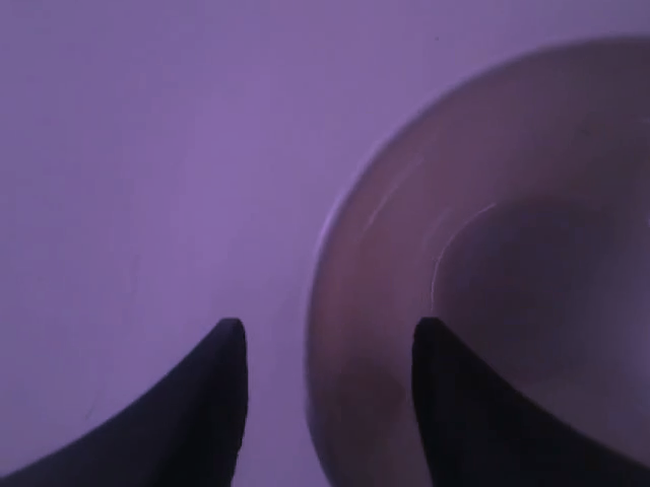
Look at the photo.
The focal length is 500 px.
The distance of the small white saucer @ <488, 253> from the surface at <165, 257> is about 9.8 cm.
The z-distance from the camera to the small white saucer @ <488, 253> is 14.5 cm.
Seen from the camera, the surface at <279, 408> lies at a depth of 15.7 cm.
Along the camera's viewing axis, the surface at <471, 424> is 7.8 cm out.
